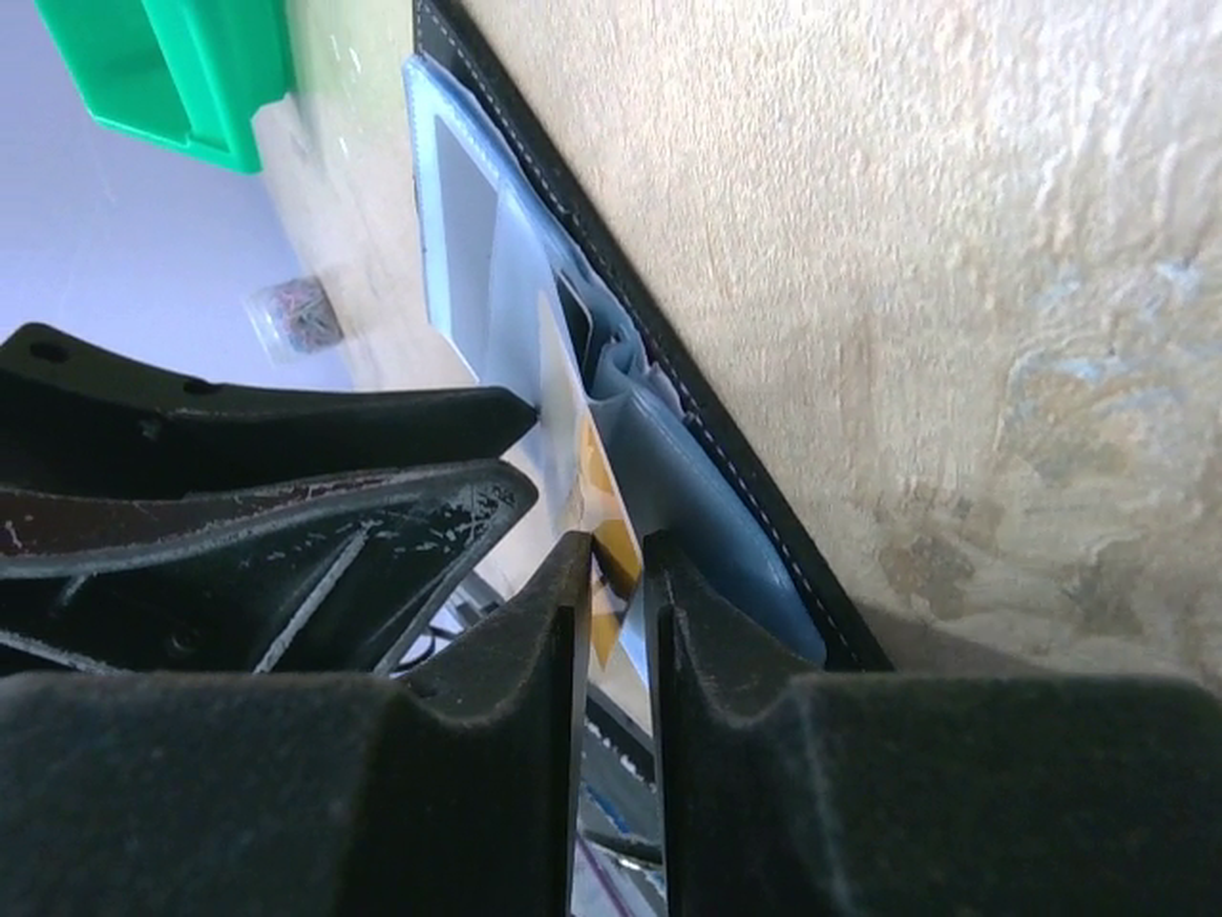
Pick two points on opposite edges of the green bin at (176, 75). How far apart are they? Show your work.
Actual size ≈ 8.9 cm
Opposite edges: (77, 85), (289, 85)
Size in the image = 289 − 77 = 212 px
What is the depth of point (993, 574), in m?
0.081
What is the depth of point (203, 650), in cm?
15.9
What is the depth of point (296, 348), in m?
0.564
